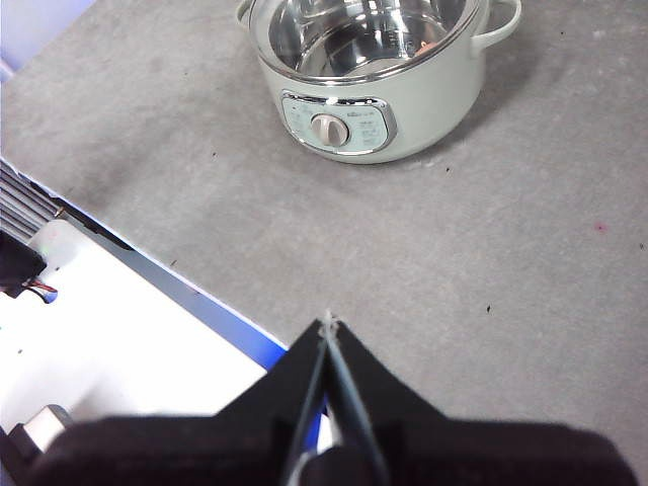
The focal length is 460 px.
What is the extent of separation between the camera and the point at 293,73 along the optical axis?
0.429 meters

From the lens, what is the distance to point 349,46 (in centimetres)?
54.5

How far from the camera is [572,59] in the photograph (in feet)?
1.721

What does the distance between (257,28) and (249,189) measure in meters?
0.175

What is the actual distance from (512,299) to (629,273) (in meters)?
0.100

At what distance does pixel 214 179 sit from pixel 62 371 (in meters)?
0.268

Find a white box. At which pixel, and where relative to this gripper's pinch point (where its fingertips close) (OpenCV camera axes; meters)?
(102, 335), offset (-0.248, 0.076, 0.363)

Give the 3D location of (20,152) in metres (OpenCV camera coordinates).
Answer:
(-0.462, -0.133, 0.680)

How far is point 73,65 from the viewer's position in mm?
758

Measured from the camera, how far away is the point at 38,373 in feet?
1.612

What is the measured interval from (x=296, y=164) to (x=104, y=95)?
1.187ft

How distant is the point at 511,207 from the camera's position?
457 millimetres

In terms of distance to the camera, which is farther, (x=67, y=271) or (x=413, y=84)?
(x=67, y=271)

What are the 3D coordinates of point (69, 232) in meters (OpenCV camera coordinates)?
(-0.333, -0.012, 0.582)

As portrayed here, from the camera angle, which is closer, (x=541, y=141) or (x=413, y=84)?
(x=413, y=84)

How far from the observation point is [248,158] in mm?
572

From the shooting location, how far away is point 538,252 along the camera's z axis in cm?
42.9

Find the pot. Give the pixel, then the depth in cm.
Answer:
(425, 112), 44.6 cm

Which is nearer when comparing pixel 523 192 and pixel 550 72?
pixel 523 192
